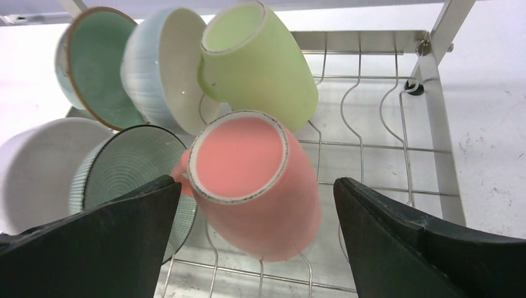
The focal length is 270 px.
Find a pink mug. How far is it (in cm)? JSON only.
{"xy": [250, 182], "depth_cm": 13.4}
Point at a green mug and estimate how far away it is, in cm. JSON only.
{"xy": [254, 65], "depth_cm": 20.0}
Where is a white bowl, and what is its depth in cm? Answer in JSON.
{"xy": [43, 153], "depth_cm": 19.1}
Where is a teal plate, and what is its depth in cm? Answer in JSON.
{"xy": [138, 155], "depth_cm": 22.2}
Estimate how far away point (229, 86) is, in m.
0.22
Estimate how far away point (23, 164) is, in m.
0.18
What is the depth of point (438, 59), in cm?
27.4
